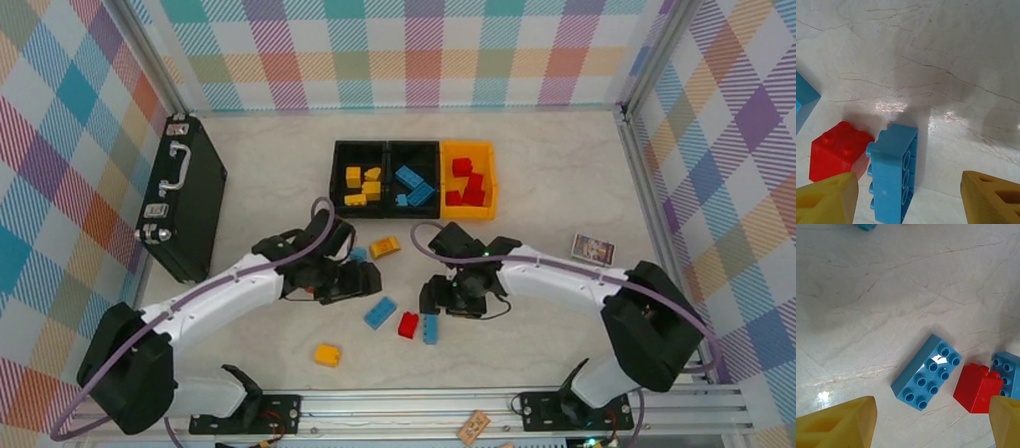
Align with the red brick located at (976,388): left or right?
right
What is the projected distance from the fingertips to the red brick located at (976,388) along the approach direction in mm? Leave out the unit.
70
